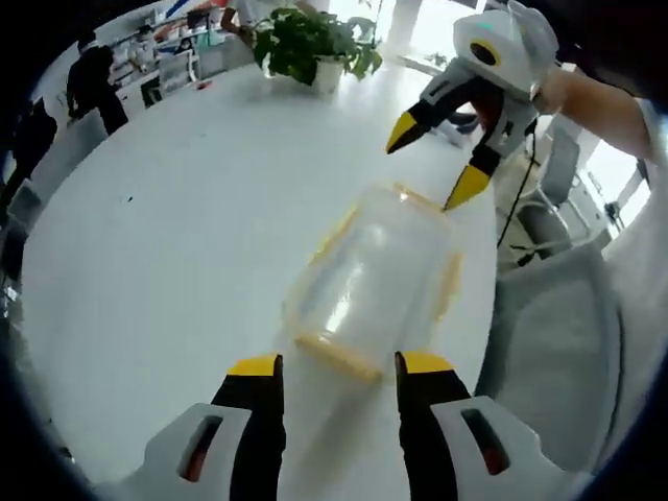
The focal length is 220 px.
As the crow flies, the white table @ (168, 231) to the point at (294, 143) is 0.264m.
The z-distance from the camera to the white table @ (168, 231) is 0.236m.
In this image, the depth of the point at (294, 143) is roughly 0.368m.
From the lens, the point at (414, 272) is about 0.259m away.
